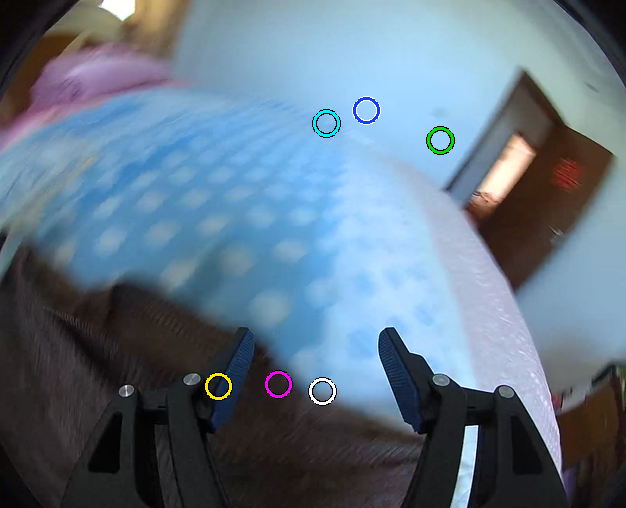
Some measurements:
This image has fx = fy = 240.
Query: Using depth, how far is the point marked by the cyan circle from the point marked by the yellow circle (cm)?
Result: 103.0
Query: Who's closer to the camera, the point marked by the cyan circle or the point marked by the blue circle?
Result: point marked by the cyan circle
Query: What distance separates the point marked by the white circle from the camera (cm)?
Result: 15.5
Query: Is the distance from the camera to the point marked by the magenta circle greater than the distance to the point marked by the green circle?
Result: no
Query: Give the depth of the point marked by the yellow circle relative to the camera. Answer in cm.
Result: 6.9
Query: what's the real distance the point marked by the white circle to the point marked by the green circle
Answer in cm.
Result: 209.7
